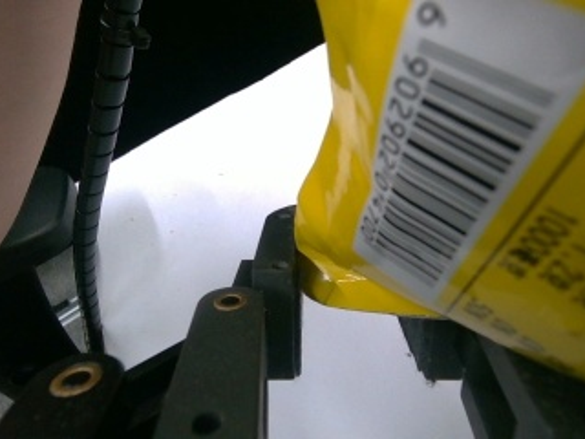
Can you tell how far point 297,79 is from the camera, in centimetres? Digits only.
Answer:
40.0
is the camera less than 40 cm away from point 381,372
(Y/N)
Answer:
Y
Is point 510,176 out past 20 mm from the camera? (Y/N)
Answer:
Y
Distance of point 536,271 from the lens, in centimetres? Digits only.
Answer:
4.8
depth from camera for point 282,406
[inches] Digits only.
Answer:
7.9
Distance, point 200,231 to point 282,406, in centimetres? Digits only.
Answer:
14.6
